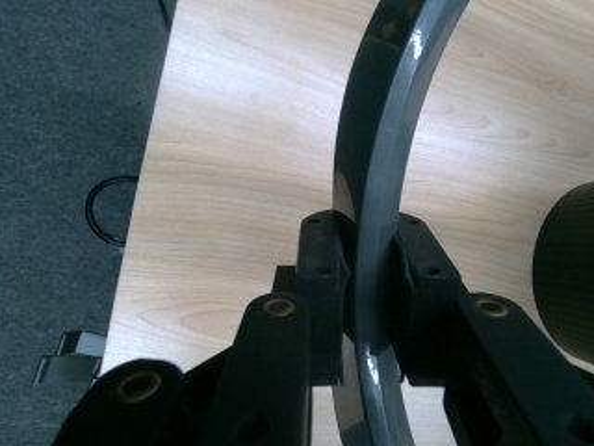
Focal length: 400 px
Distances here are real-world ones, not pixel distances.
Q: How much is the distance from the spot at column 550, row 175 to the spot at column 91, row 303? Roughly is fine. Answer in a sentence.
A: The spot at column 91, row 303 lies at a distance from the spot at column 550, row 175 of about 0.86 m.
Q: Please tell me the depth of the spot at column 101, row 43 as seen from the camera. Roughly is fine. Answer in a sentence.
A: The picture puts the spot at column 101, row 43 at a depth of 0.87 m.
Q: Next: the spot at column 550, row 175 or the spot at column 62, row 82, which is closer to the camera? Answer in a sentence.
A: For the spot at column 550, row 175 versus the spot at column 62, row 82, closer to the camera is the spot at column 550, row 175.
Q: I need to know which is nearer the camera, the spot at column 394, row 331 or the spot at column 439, row 125. Answer in a sentence.
A: Of the two, the spot at column 394, row 331 and the spot at column 439, row 125, the one nearest the camera is the spot at column 394, row 331.
